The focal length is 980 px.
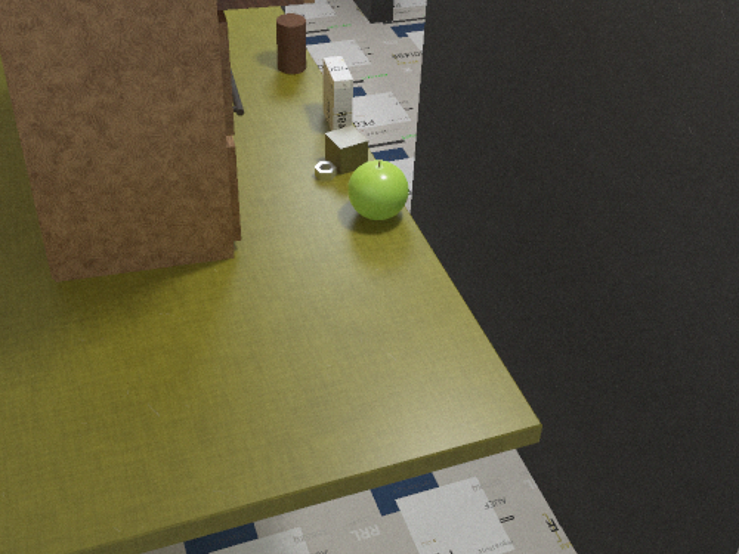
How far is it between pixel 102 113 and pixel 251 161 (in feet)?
1.142

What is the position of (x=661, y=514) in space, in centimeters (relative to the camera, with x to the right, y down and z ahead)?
(45.4, 37.0, 151.0)

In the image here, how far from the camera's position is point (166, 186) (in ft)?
3.637

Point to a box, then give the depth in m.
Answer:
(337, 93), 1.371 m

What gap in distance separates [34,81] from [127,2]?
0.127 metres

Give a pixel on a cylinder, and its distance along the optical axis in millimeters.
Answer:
[291, 43], 1508 millimeters

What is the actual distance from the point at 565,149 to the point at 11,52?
2.955ft

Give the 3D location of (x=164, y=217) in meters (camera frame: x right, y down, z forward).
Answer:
(-0.236, -0.068, 1.136)

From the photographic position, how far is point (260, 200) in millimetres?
1291

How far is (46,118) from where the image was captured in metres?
1.018

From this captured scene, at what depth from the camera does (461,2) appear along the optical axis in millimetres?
1834

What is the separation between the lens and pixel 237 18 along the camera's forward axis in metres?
1.682

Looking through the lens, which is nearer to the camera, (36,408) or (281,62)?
(36,408)

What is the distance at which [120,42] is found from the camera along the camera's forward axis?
3.226 feet

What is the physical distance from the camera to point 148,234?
45.07 inches

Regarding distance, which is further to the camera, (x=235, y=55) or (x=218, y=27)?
(x=235, y=55)

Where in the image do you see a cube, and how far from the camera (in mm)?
(346, 149), 1318 mm

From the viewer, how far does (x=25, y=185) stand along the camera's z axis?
1.297m

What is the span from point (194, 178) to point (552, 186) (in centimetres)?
73.2
